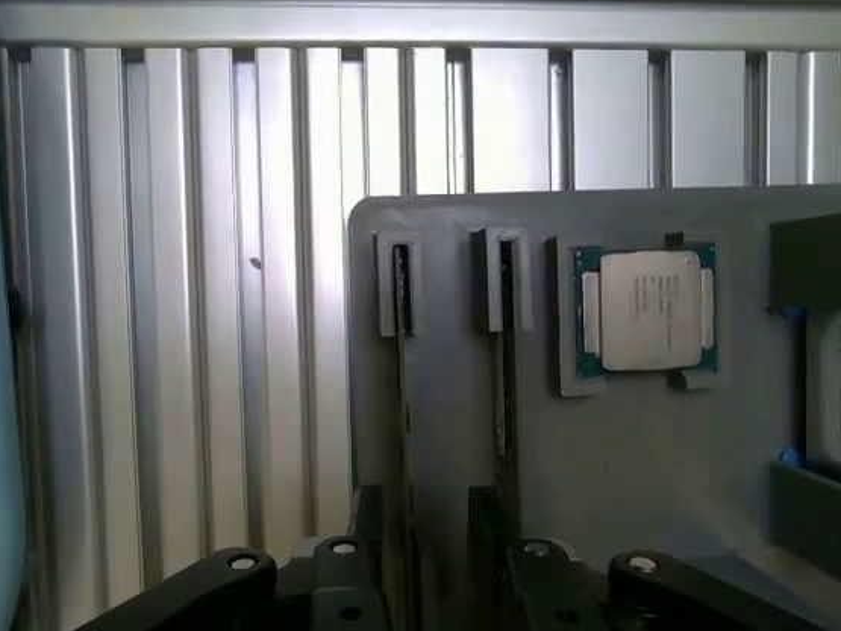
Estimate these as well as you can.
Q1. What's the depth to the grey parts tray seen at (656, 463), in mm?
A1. 229 mm

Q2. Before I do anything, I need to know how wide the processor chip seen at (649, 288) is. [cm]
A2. 3.8 cm

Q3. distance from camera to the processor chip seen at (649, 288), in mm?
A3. 212 mm

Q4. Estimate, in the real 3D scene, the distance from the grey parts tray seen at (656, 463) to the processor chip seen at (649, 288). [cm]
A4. 6.9 cm

